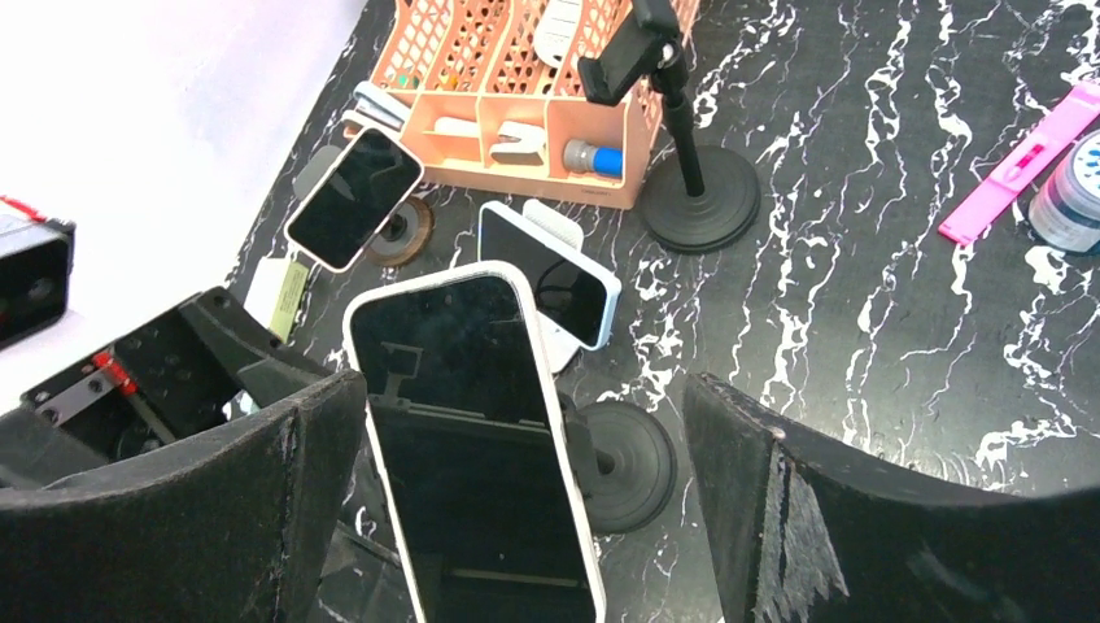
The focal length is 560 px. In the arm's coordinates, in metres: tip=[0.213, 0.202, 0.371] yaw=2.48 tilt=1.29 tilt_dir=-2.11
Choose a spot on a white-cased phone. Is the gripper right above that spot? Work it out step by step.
White-cased phone: at (548, 279)
Where the gripper would land: (709, 495)
Offset right in the picture ≈ -0.097 m
Offset up in the picture ≈ 0.165 m
Picture right, in the arm's axes = (cos(yaw), sin(yaw)) = (cos(2.48), sin(2.48)) = (-0.789, 0.614)
Picture up, in the arm's axes = (-sin(yaw), cos(yaw)) = (-0.614, -0.789)
Move = offset right × picture right + offset up × picture up = -0.097 × (-0.789, 0.614) + 0.165 × (-0.614, -0.789) = (-0.025, -0.190) m
Goal = tip + move = (0.213, 0.202) + (-0.025, -0.190) = (0.188, 0.012) m
Length of the move = √((-0.025)² + (-0.190)²) = 0.192 m
Lined up (within 0.02 m)? 0.192 ≥ 0.02, so no
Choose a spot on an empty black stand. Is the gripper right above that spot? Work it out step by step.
Empty black stand: at (684, 182)
Where the gripper would land: (709, 495)
Offset right in the picture ≈ 0.015 m (as if seen from straight overhead; perspective puts the point's pixel left of the landing spot)
Offset up in the picture ≈ 0.268 m
Picture right, in the arm's axes = (cos(yaw), sin(yaw)) = (cos(2.48), sin(2.48)) = (-0.789, 0.614)
Picture up, in the arm's axes = (-sin(yaw), cos(yaw)) = (-0.614, -0.789)
Move = offset right × picture right + offset up × picture up = 0.015 × (-0.789, 0.614) + 0.268 × (-0.614, -0.789) = (-0.176, -0.202) m
Goal = tip + move = (0.213, 0.202) + (-0.176, -0.202) = (0.037, 0.000) m
Length of the move = √((-0.176)² + (-0.202)²) = 0.268 m
Lined up (within 0.02 m)? 0.268 ≥ 0.02, so no
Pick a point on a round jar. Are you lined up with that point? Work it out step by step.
Round jar: at (1070, 203)
Where the gripper would land: (709, 495)
Offset right in the picture ≈ 0.270 m
Offset up in the picture ≈ 0.173 m
Picture right, in the arm's axes = (cos(yaw), sin(yaw)) = (cos(2.48), sin(2.48)) = (-0.789, 0.614)
Picture up, in the arm's axes = (-sin(yaw), cos(yaw)) = (-0.614, -0.789)
Move = offset right × picture right + offset up × picture up = 0.270 × (-0.789, 0.614) + 0.173 × (-0.614, -0.789) = (-0.319, 0.029) m
Goal = tip + move = (0.213, 0.202) + (-0.319, 0.029) = (-0.106, 0.231) m
Length of the move = √((-0.319)² + 0.029²) = 0.320 m
Lined up (within 0.02 m)? 0.320 ≥ 0.02, so no
